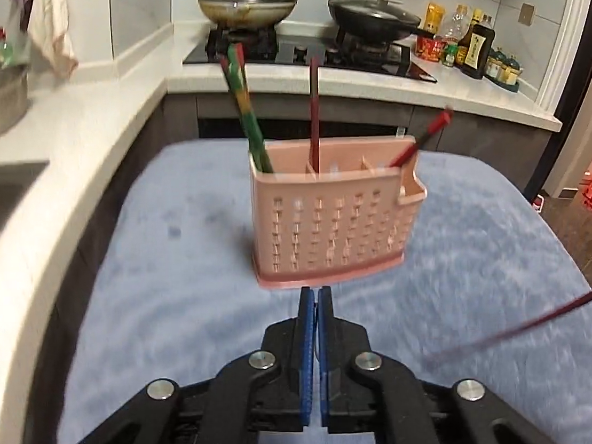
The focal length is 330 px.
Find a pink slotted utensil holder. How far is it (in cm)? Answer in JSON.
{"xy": [341, 223], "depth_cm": 32.3}
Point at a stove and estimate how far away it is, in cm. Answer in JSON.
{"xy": [284, 54], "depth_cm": 92.2}
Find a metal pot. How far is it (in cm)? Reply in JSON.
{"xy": [246, 6], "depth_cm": 79.4}
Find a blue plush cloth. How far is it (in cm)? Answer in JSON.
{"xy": [178, 302], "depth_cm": 32.5}
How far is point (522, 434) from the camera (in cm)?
4.7
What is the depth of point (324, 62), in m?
0.898
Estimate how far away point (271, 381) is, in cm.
7.5
